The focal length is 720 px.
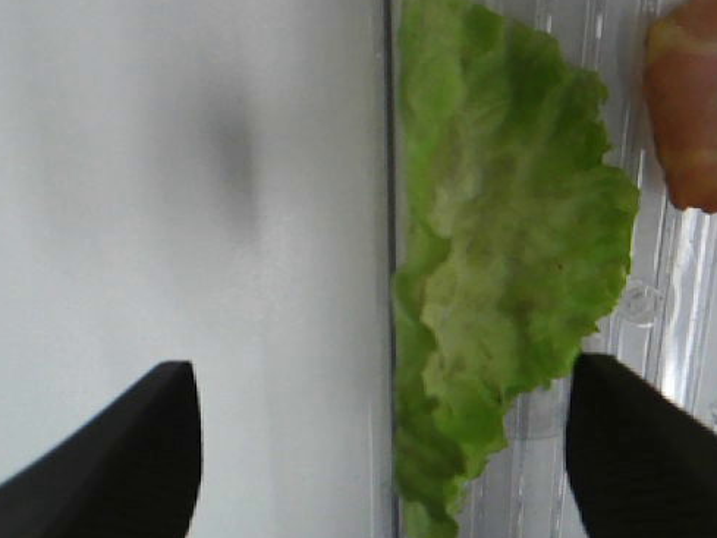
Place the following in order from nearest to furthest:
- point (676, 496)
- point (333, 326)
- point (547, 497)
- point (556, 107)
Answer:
point (676, 496), point (556, 107), point (333, 326), point (547, 497)

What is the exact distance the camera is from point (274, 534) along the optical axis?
20.9 centimetres

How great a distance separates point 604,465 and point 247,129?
10.4cm

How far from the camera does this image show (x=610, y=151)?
16.7 centimetres

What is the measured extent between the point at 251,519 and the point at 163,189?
0.10 m

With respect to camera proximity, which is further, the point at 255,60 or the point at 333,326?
the point at 333,326

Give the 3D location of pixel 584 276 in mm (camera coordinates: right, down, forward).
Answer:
(53, 2, 170)

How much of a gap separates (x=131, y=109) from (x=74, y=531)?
0.353ft

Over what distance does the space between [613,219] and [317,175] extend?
7.0cm

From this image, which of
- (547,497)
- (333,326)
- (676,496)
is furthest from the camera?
(547,497)

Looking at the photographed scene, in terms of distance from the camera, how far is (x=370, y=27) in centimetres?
15.6

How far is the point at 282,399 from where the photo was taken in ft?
0.63

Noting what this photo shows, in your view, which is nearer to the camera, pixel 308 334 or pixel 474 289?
pixel 474 289

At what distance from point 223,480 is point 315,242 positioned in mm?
73

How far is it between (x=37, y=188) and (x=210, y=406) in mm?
69

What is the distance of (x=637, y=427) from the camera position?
0.09 metres

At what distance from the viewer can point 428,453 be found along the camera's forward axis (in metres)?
0.10

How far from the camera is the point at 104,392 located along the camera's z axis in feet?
0.62

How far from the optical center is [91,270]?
0.579ft

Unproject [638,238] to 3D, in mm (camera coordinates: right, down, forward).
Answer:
(69, -8, 177)

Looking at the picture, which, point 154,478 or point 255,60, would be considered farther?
point 255,60

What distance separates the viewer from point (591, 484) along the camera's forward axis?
0.11 m

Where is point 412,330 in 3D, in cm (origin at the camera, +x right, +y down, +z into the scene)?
(0.7, 0.8, 9.8)
